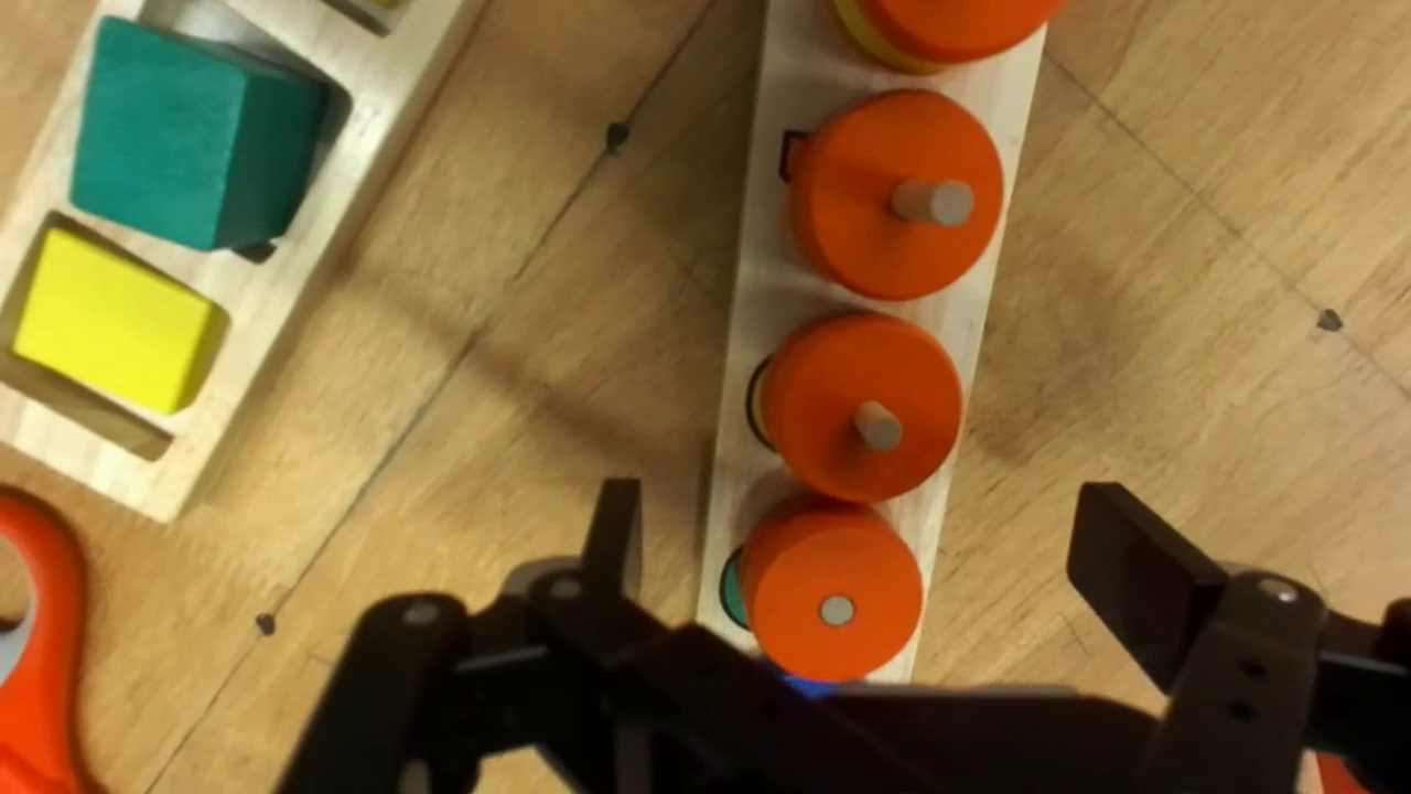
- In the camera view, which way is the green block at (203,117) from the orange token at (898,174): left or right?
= left
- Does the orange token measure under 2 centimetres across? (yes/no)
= no
